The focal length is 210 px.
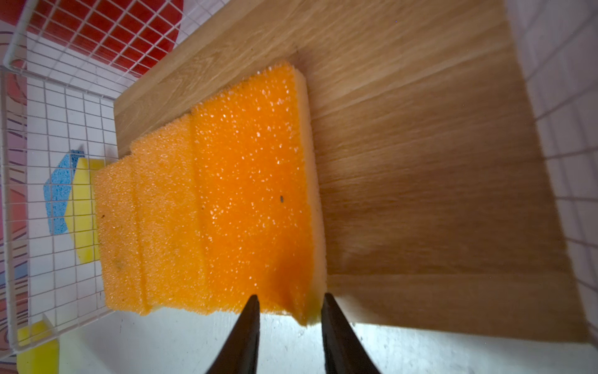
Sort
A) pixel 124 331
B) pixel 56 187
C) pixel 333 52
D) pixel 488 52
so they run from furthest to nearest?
pixel 56 187 → pixel 124 331 → pixel 333 52 → pixel 488 52

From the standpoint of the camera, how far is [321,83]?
0.356 feet

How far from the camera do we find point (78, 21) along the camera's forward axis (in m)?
0.143

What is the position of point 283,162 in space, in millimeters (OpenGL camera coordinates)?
(-2, 10, -98)

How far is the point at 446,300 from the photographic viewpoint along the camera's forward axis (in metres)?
0.085

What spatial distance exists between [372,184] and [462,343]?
0.252 feet

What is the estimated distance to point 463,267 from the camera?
0.082 meters

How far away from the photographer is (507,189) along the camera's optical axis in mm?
75

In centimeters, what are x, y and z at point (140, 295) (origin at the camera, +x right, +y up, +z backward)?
(-11.1, -7.7, -15.8)

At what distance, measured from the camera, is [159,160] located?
14.5 centimetres

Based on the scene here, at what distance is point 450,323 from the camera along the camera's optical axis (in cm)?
8.5

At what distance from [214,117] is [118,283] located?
0.529 ft

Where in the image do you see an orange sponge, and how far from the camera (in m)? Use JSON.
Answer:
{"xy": [253, 194], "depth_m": 0.106}

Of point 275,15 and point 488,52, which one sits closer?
point 488,52

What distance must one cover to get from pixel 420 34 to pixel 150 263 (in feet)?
0.661

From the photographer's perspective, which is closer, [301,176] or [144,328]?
[301,176]

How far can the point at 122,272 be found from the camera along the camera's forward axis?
0.563 ft

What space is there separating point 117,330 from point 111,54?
278 mm
